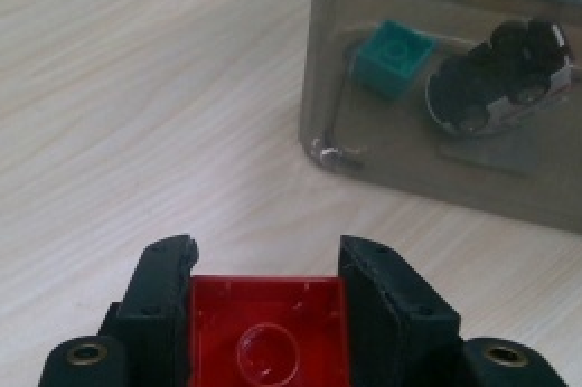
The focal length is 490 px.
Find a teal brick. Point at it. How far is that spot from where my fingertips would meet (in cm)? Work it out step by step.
Where the fingertips would meet: at (265, 285), depth ≈ 11.4 cm
Teal brick: at (390, 57), depth ≈ 26.9 cm
Ahead = object depth - fingertip depth = 26.9 - 11.4 = 15.5 cm
Right of the fingertips ≈ 8.3 cm
Down from the fingertips ≈ -11.7 cm
Straight-line distance = √(ahead² + right² + down²) = √(15.5² + 8.3² + (-11.7)²) = 21.1 cm
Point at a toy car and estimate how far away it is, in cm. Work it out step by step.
Position in the image: (498, 79)
Edge pixels: (479, 44), (518, 112)
Apparent size = √((518 - 479)² + (112 - 44)²) = 78 px
Actual size ≈ 4.2 cm
Distance from the camera = focal length · actual size / apparent size = 490 · 4.2 / 78 = 26.4 cm
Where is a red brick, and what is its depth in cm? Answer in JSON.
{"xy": [265, 359], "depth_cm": 9.5}
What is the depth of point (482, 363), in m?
0.069
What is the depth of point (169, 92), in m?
0.289
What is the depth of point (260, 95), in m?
0.288
